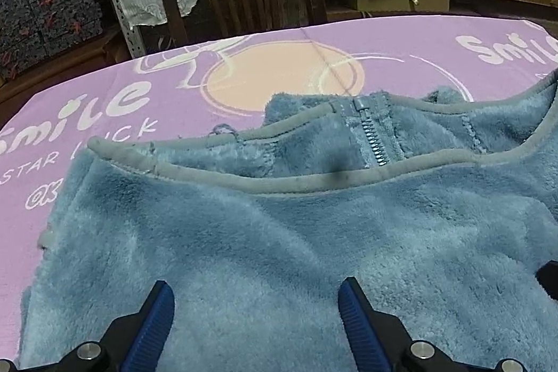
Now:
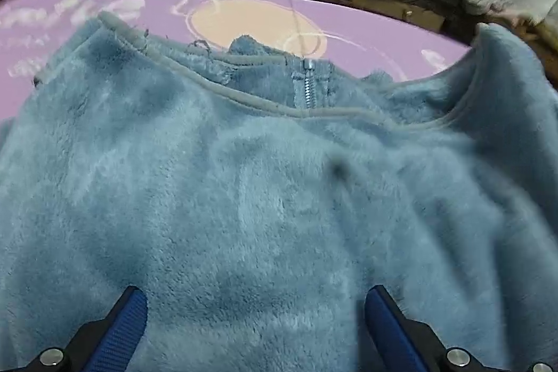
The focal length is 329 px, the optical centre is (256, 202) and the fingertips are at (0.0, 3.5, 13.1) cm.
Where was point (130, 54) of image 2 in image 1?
[138, 183]
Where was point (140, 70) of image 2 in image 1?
[159, 200]
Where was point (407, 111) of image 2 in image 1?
[486, 138]
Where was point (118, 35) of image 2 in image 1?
[117, 164]
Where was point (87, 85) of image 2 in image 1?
[104, 238]
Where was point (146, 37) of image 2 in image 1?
[153, 152]
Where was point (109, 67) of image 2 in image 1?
[122, 205]
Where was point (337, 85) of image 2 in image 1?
[401, 119]
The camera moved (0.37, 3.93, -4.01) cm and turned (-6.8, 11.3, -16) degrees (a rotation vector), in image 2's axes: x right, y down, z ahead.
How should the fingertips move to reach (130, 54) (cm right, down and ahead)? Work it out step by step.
Match in image 1: (138, 183)
Lens distortion: too large to triangulate
Depth ≈ 15.1 cm
Right of the camera ≈ -6.6 cm
Down from the camera ≈ -7.8 cm
From the fingertips = (right, down, depth) - fingertips = (-6.6, -7.8, 15.1) - (0.0, 3.5, 13.1) = (-6.6, -11.3, 2.0) cm
Is that point where the fingertips would close? no
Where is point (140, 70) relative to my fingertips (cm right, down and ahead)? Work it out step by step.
Match in image 1: (159, 200)
Lens distortion: too large to triangulate
Depth ≈ 15.4 cm
Right of the camera ≈ -6.0 cm
Down from the camera ≈ -6.9 cm
From the fingertips = (right, down, depth) - fingertips = (-6.0, -6.9, 15.4) - (0.0, 3.5, 13.1) = (-6.0, -10.4, 2.3) cm
Is that point where the fingertips would close? no
